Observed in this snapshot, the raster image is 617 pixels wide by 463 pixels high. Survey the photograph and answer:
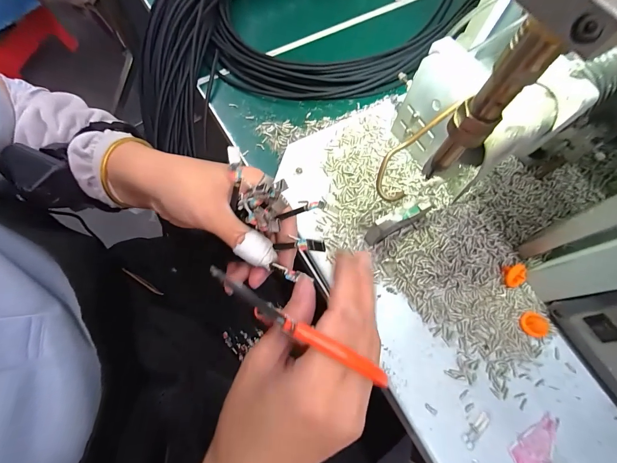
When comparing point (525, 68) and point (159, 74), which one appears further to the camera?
point (159, 74)

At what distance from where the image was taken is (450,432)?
0.225m

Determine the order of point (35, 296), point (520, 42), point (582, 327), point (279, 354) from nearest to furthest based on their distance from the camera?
point (520, 42) → point (279, 354) → point (35, 296) → point (582, 327)

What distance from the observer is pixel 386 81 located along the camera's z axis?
35.0 cm

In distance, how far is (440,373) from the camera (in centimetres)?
23.8

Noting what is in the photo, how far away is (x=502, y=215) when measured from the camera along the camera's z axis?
0.284m

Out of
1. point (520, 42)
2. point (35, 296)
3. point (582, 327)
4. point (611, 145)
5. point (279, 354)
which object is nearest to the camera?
point (520, 42)

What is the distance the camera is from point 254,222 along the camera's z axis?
0.211 metres

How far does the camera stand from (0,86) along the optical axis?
0.830 ft

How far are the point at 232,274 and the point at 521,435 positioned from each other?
241 mm

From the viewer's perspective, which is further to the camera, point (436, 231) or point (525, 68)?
point (436, 231)

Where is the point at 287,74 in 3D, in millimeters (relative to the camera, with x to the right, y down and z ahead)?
(-22, -166, 332)

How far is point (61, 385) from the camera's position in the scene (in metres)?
0.196

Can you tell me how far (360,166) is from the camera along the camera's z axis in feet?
0.975

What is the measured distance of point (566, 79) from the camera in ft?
0.532

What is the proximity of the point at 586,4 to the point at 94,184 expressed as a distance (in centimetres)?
28.8

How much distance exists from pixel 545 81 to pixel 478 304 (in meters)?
0.167

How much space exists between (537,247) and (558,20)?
210 millimetres

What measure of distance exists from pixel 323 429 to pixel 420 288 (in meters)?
0.152

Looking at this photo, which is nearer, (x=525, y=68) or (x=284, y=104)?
(x=525, y=68)

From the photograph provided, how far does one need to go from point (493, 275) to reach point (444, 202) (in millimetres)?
74

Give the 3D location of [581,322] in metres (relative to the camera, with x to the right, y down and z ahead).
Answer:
(0.207, 0.069, 0.237)

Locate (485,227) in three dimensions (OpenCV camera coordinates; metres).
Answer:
(0.156, -0.004, 0.277)
